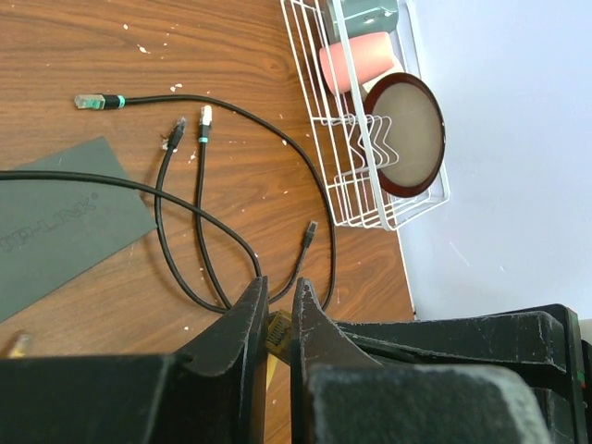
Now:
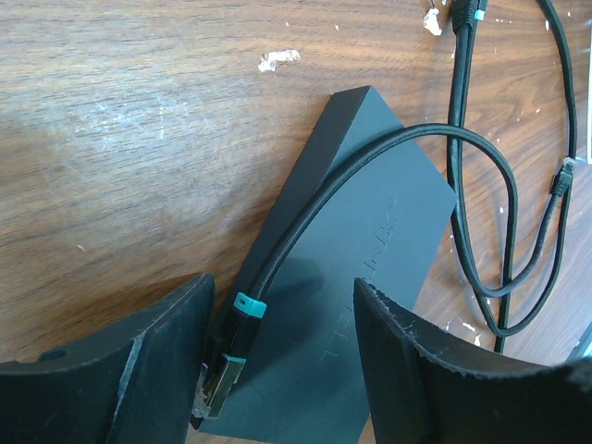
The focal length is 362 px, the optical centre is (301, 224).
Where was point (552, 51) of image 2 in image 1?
[294, 156]
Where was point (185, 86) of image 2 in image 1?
out of view
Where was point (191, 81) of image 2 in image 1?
out of view
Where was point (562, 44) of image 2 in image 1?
[301, 153]
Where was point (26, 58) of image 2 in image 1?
out of view
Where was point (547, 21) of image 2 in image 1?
[283, 140]
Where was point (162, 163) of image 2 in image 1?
out of view
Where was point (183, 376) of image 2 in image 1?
on the gripper
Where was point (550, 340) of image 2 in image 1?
hidden
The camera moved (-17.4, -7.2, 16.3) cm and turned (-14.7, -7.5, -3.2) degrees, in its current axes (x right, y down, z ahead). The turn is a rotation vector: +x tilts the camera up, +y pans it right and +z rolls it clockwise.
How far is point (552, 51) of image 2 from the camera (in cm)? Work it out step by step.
Match in image 1: (294, 156)
Lens distortion: small
With the camera's turn undone = (294, 156) rotated by (14.7, 7.5, 3.2) degrees = (350, 53)
Disparity in x = 350 - 552 = -202 px
Pixels from centre = 350 - 301 = 49 px
Depth = (focal length * move right - pixels from centre * move ahead) / disparity = (362 * (-17.4) - 49 * 16.3) / (-202) = (-6298.8 - 798.7) / (-202) = -7097.5 / (-202) = 35.1 cm
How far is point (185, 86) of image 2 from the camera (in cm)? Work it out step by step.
Match in image 1: out of view, so can't triangulate
Estimated depth: about 13.7 cm
